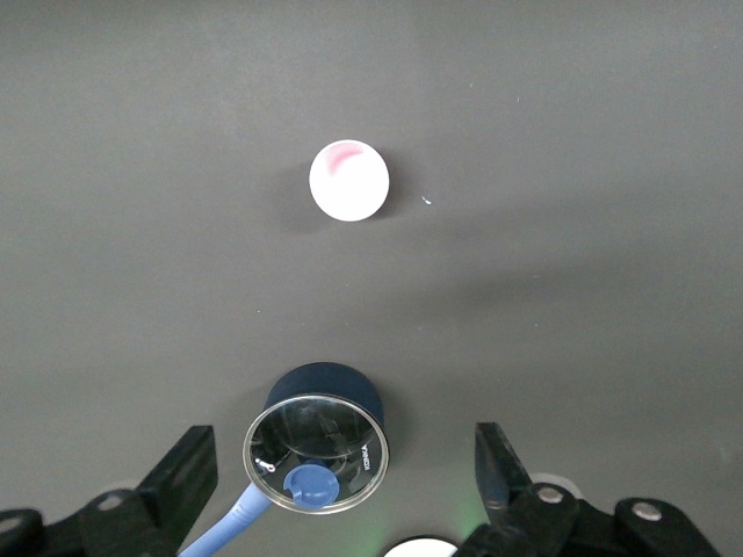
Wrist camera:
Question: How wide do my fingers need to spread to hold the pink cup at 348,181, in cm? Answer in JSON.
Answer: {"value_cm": 7.6}

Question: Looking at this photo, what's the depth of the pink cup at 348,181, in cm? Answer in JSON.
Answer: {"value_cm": 44.9}

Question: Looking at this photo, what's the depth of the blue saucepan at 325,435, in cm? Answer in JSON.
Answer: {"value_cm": 55.5}

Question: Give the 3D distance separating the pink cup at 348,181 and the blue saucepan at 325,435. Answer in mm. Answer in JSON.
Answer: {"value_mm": 310}

